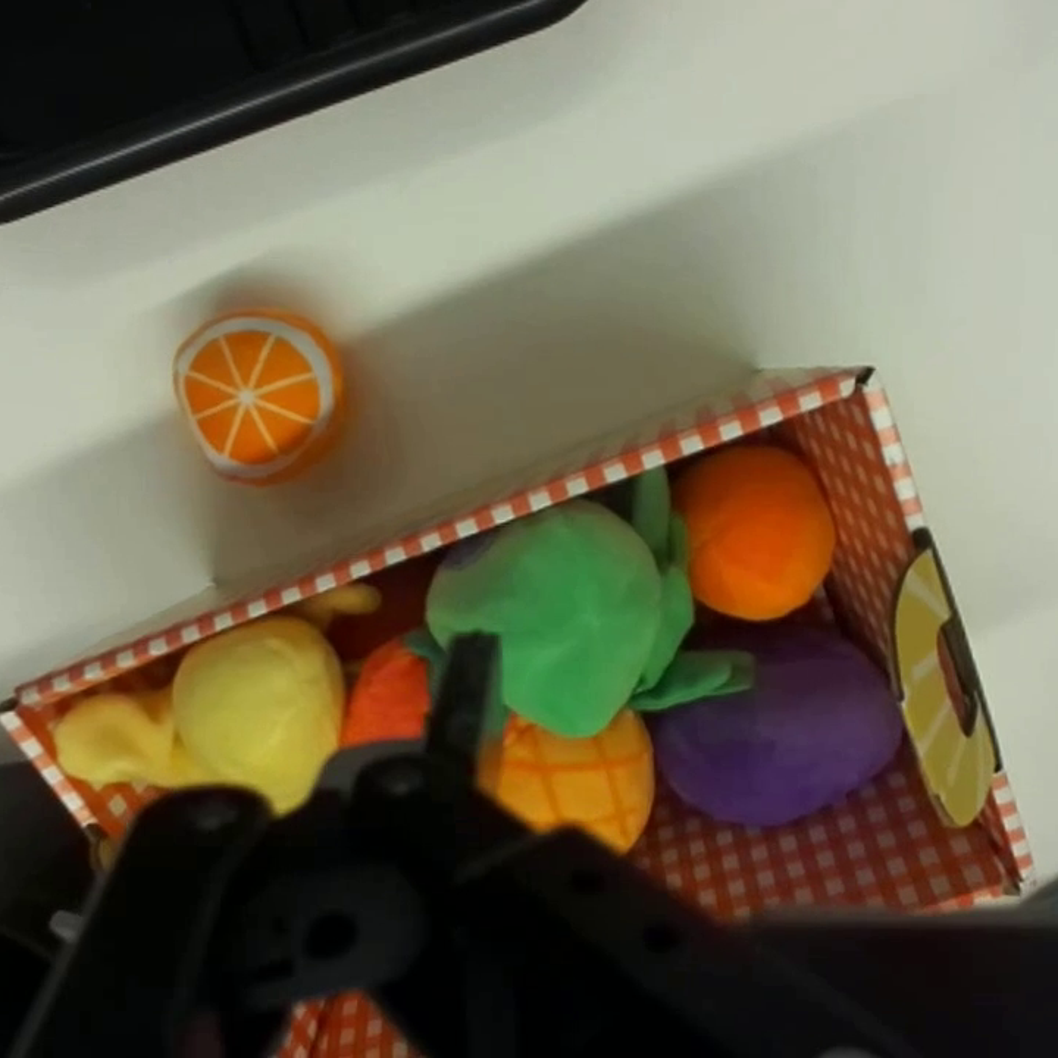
After the wrist spins the camera half a turn around its viewing axis, where would the rounded green plush toy at 569,582 be relative to the orange toy at 256,365: left or right? -> left
If the purple toy at 766,751 were in the middle of the frame, which direction, right or left, would the camera turn to put the orange toy at 256,365 there instead? -> left
Put a dot at the midpoint of the purple toy at 766,751 and the rounded green plush toy at 569,582: is the rounded green plush toy at 569,582 to the dot's right or left? -> left
